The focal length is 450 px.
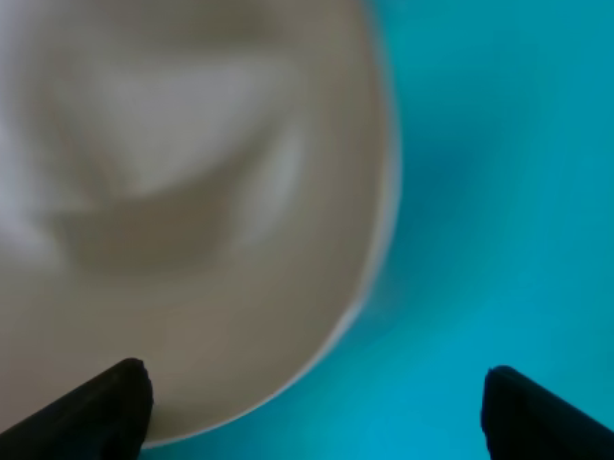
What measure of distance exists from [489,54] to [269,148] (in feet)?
0.192

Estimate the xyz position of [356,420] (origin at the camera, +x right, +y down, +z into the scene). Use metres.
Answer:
(0.018, 0.071, 0.165)

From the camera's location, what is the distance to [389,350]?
0.489ft

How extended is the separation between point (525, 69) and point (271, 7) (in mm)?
63

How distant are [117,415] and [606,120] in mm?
134

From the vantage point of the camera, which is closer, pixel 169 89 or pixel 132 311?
pixel 169 89

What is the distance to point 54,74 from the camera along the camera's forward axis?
0.342ft

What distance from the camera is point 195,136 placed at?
112mm

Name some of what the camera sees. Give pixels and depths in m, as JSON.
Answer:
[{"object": "teal tray", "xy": [565, 183], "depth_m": 0.122}, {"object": "white cup", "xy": [125, 183], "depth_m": 0.117}]

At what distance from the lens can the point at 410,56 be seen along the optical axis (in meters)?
0.105

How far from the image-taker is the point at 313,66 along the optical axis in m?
0.105

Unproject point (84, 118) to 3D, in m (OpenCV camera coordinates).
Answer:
(-0.054, -0.027, 0.109)

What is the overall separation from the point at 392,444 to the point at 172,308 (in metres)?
0.103

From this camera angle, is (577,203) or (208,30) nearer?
(208,30)

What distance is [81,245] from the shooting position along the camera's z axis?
125mm

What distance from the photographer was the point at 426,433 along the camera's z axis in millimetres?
170

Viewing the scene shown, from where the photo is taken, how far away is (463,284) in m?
0.138
